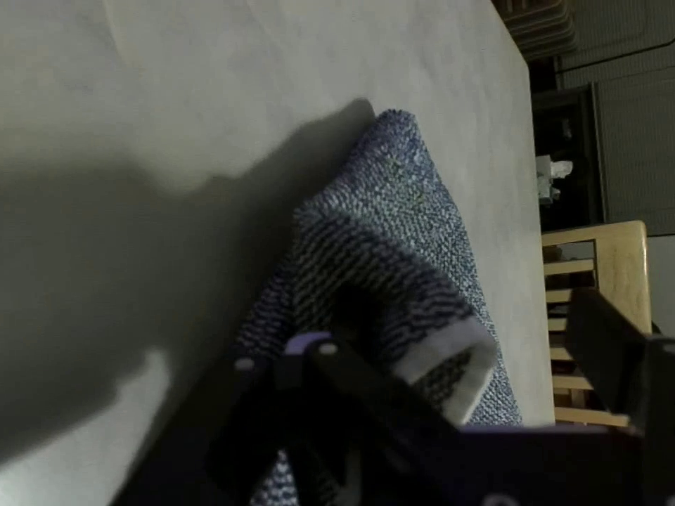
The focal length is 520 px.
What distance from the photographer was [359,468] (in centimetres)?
10.1

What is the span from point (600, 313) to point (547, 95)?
13.929 ft

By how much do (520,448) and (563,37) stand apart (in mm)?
3786

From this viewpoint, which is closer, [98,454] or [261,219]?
[98,454]

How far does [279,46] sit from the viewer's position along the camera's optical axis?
0.212 metres

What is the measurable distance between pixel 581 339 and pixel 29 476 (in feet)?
0.486

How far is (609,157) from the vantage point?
3639 millimetres

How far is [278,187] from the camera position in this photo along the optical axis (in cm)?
20.5

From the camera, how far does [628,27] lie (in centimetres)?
351.2

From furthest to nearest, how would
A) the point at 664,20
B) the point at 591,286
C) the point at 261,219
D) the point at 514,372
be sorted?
the point at 664,20, the point at 591,286, the point at 514,372, the point at 261,219

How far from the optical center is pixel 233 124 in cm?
18.5

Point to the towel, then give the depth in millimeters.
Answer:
(409, 189), 230 millimeters

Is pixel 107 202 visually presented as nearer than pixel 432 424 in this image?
No

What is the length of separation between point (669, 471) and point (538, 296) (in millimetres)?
662

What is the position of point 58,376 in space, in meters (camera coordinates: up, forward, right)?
(-0.029, 0.128, -0.066)

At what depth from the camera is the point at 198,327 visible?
164 mm

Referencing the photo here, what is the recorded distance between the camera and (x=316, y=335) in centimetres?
14.3

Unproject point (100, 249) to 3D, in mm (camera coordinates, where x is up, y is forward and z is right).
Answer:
(1, 139, -61)
